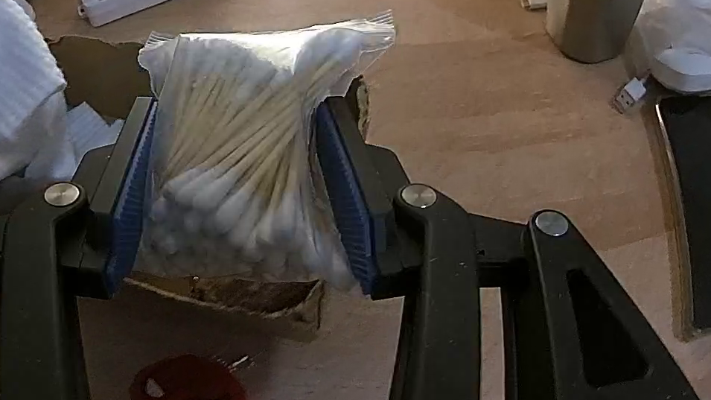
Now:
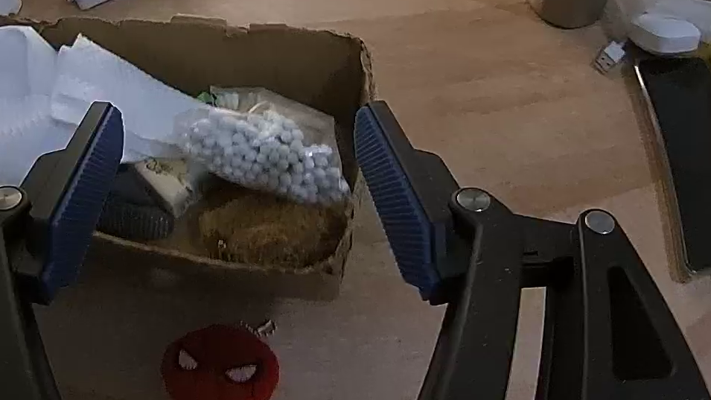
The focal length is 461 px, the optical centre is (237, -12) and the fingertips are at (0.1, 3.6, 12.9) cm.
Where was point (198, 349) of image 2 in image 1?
[166, 378]
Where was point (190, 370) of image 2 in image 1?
[157, 399]
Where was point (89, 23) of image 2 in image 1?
[90, 43]
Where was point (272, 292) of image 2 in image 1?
[248, 328]
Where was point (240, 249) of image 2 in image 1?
[211, 285]
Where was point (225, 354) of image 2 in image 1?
[194, 386]
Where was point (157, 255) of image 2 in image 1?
[131, 284]
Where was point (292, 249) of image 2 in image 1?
[262, 289]
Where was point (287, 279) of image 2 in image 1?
[258, 320]
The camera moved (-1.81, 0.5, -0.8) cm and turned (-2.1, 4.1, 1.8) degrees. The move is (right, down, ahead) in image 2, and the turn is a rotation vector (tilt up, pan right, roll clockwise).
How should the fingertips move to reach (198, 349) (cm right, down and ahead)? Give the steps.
In image 1: (166, 378)
Lens distortion: too large to triangulate
Depth by eye: about 14.9 cm
Right of the camera: about -1.7 cm
Down from the camera: about 15.2 cm
From the fingertips = (right, down, depth) - fingertips = (-1.7, 15.2, 14.9) - (0.1, 3.6, 12.9) = (-1.8, 11.6, 2.0) cm
Between the fingers? no
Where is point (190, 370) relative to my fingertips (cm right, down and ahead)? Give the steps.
In image 1: (157, 399)
Lens distortion: too large to triangulate
Depth by eye: about 14.0 cm
Right of the camera: about -1.9 cm
Down from the camera: about 15.7 cm
From the fingertips = (right, down, depth) - fingertips = (-1.9, 15.7, 14.0) - (0.1, 3.6, 12.9) = (-2.0, 12.1, 1.1) cm
Between the fingers? no
